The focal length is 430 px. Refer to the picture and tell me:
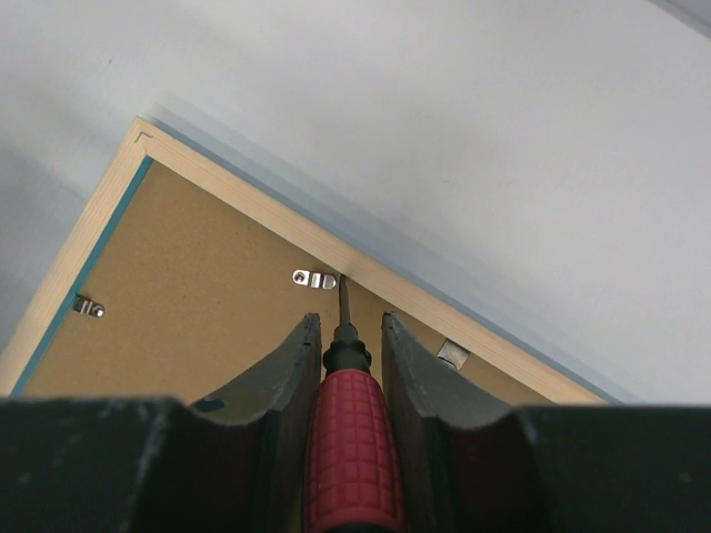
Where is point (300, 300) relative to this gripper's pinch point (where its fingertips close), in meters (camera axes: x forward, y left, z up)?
(0.084, 0.029, 0.002)

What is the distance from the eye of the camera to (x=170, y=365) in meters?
0.24

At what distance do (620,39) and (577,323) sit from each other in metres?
0.15

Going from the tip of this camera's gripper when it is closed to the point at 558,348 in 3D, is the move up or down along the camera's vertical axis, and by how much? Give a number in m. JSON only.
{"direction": "down", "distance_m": 0.024}

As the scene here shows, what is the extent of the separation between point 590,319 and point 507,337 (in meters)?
0.05

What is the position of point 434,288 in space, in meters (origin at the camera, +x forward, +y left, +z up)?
(0.236, -0.042, -0.009)

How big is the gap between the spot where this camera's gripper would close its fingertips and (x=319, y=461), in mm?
61

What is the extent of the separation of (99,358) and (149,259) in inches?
2.48

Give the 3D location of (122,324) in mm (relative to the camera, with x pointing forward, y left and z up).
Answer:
(239, 130, -29)

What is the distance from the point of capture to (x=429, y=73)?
0.762ft

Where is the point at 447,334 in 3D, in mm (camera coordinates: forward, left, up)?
(227, -47, -33)

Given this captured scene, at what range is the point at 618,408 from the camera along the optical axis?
0.03 meters

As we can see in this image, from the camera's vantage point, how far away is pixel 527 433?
0.111 ft

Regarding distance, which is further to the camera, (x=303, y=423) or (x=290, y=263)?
(x=290, y=263)

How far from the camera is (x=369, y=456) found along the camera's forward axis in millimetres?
92

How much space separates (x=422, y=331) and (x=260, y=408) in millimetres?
167

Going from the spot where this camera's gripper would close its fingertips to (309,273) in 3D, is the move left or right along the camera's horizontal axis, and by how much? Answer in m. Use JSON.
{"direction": "left", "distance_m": 0.024}

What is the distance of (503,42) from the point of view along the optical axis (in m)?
0.23

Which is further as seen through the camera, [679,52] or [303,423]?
[679,52]

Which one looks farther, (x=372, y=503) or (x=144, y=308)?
(x=144, y=308)

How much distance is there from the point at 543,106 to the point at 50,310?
0.942ft

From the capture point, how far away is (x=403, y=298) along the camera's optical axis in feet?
0.74

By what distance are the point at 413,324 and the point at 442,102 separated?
120 mm

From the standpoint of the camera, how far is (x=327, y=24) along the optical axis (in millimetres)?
233

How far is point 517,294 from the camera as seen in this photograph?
0.23m
